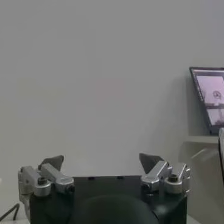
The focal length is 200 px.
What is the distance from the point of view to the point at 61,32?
63.5 cm

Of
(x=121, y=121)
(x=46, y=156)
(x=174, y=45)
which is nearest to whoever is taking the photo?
(x=46, y=156)

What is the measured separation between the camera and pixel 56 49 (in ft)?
2.052

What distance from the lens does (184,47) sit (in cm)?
76.2

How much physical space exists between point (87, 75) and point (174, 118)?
1.115 ft

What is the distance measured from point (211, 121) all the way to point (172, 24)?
0.377 m

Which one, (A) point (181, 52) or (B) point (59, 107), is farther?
(A) point (181, 52)

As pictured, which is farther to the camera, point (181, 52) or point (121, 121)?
point (181, 52)

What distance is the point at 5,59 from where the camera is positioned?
57.9cm

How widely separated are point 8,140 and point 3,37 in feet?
1.021

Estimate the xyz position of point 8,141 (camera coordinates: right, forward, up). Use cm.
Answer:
(-30.6, 56.7, -8.7)

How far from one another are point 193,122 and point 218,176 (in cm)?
19.6

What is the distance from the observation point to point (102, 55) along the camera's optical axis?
2.189 feet

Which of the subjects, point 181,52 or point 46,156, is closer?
point 46,156

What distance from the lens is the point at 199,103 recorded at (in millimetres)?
705

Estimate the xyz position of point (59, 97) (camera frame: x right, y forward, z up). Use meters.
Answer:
(-0.163, 0.618, 0.046)

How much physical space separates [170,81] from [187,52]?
0.438 ft

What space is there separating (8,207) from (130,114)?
472 millimetres

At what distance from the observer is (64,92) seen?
622mm

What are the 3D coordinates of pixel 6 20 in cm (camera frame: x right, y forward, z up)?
(-32.2, 58.8, 27.9)

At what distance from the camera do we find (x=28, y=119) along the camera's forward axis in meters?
0.587

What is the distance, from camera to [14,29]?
594mm

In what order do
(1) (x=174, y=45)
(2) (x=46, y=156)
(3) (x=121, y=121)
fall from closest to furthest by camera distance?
(2) (x=46, y=156)
(3) (x=121, y=121)
(1) (x=174, y=45)
